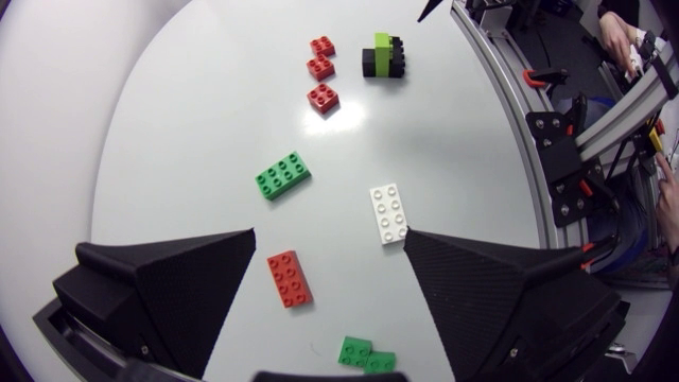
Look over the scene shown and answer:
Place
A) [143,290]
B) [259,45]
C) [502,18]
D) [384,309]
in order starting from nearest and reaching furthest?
[143,290], [384,309], [502,18], [259,45]

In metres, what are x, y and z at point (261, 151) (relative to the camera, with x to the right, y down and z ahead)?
(-0.093, -0.030, 0.327)

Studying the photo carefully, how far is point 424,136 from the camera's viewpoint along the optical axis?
294 millimetres

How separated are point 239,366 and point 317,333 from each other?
0.134m

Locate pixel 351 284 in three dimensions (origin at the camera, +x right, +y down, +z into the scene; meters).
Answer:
(0.027, 0.128, 0.254)

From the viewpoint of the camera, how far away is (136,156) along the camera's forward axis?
380 millimetres

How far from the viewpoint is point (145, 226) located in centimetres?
32.5

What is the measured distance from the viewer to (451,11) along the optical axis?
0.352m

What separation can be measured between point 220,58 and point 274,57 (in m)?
0.131

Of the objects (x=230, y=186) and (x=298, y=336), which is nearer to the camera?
(x=298, y=336)

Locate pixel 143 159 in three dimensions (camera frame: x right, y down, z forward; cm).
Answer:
(-36.3, -2.5, 37.2)

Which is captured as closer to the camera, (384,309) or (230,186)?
(384,309)

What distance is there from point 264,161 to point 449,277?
0.936 feet

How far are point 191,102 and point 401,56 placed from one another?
0.373 meters

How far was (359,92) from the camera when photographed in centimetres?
33.1

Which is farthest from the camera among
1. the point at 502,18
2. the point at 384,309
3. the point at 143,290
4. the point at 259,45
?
the point at 259,45

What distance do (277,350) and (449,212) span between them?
27.4cm

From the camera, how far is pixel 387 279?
0.249 m

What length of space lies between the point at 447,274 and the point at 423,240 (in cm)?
2.1

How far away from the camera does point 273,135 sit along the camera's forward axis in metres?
0.332

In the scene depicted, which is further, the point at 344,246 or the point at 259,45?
the point at 259,45

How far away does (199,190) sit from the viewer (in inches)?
12.80

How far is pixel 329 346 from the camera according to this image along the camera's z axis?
0.232 meters
